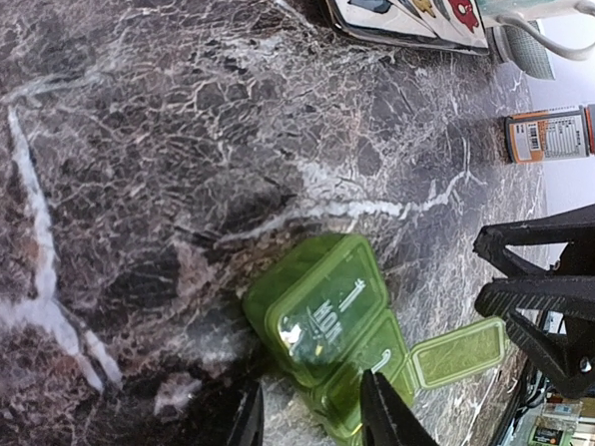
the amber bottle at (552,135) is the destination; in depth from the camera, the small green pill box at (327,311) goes farther
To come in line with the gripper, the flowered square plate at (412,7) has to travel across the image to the left.
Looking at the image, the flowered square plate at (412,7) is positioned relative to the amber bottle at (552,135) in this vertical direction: up.
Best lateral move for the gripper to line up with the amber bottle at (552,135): right.
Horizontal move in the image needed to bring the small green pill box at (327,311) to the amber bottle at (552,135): right.
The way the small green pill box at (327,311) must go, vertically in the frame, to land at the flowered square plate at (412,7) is up.
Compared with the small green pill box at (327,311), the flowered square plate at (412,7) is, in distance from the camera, farther.
